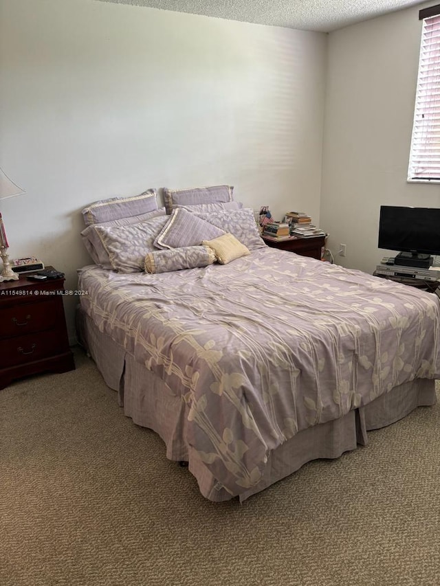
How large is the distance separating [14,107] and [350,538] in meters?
3.14

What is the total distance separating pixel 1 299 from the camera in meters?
2.69

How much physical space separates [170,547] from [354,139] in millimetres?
3780

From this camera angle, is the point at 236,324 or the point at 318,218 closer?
the point at 236,324

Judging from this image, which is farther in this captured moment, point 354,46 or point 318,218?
point 318,218

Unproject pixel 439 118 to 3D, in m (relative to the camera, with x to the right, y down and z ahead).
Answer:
(1.76, -1.40, 3.46)

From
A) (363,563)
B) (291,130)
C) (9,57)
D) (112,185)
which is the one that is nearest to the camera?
(363,563)

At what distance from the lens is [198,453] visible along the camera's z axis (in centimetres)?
168

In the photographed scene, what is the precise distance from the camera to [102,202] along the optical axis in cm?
330

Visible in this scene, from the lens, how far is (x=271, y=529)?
172 cm

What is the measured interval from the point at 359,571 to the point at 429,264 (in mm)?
2432

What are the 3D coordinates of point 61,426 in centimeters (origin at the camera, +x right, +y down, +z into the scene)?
(-88, 75, 241)

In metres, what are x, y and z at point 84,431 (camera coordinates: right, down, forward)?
(-0.74, 0.76, 2.36)

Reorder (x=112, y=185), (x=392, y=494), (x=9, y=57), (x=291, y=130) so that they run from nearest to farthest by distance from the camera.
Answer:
1. (x=392, y=494)
2. (x=9, y=57)
3. (x=112, y=185)
4. (x=291, y=130)

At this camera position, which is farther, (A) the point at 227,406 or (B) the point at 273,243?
(B) the point at 273,243

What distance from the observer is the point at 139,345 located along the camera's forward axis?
2172 mm

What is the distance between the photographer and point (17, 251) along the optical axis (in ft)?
10.2

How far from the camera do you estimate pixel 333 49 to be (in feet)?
13.7

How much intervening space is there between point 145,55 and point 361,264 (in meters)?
2.68

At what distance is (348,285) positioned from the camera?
258 cm

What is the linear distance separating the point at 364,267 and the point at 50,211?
2892mm

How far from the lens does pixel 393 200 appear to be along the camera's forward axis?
3881 millimetres

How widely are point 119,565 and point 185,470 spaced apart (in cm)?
53
